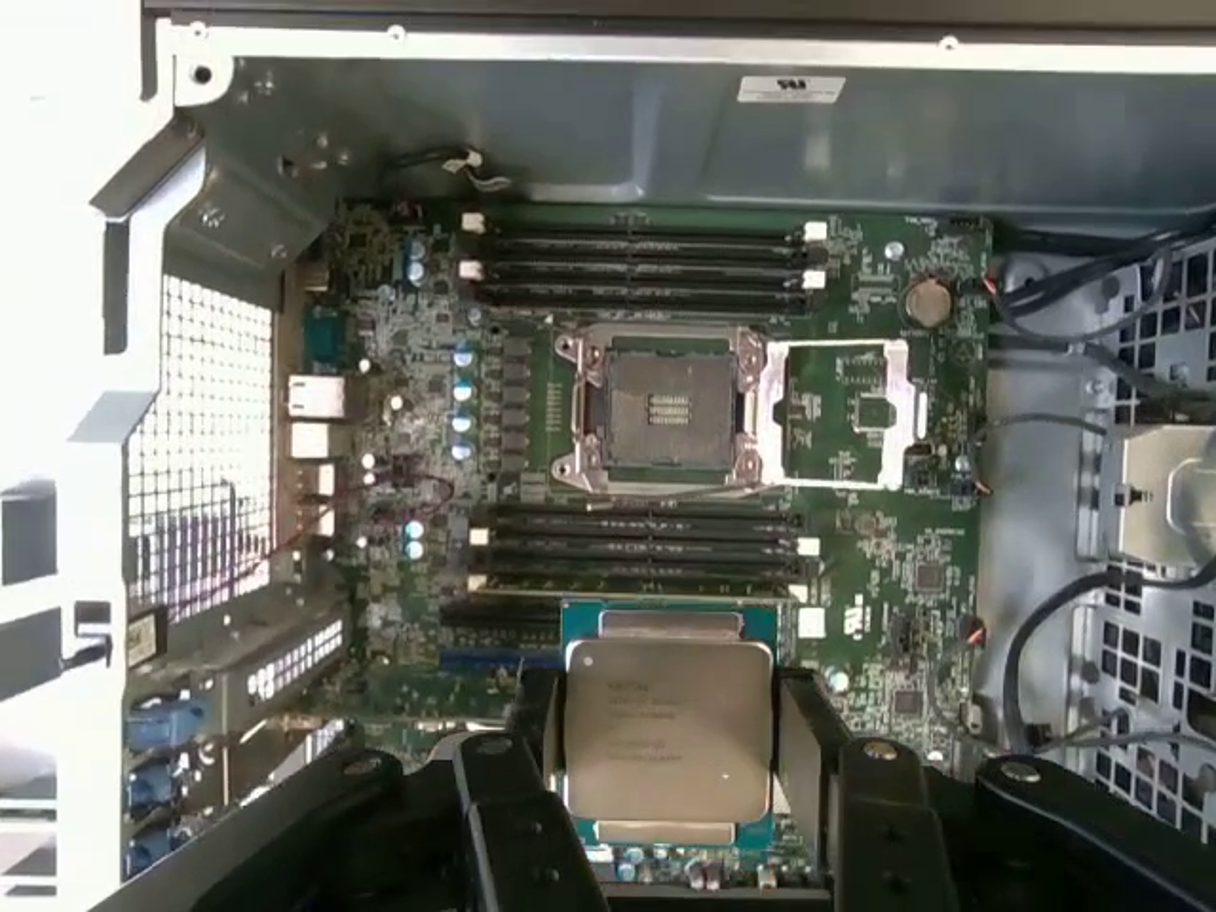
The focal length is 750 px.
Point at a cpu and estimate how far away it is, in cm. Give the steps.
Pixel: (669, 730)
Endpoints: (666, 845), (669, 611)
Apparent size = sqrt((669 - 666)^2 + (845 - 611)^2) = 234 px
Actual size ≈ 4.9 cm
Distance = focal length * actual size / apparent size = 750 * 4.9 / 234 = 15.7 cm
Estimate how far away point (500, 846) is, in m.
0.084
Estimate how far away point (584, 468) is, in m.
0.337
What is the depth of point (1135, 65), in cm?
18.5
